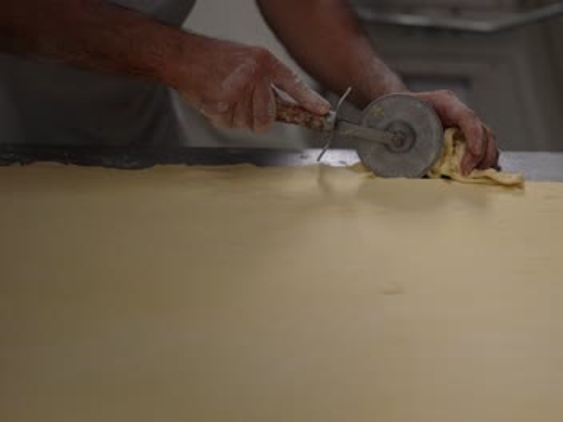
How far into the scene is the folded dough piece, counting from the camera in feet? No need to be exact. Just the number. 5
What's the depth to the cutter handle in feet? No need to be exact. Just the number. 5
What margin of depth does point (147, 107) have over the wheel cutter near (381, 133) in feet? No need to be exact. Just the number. 1
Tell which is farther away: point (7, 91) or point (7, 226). point (7, 91)
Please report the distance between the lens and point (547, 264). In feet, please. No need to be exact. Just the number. 4
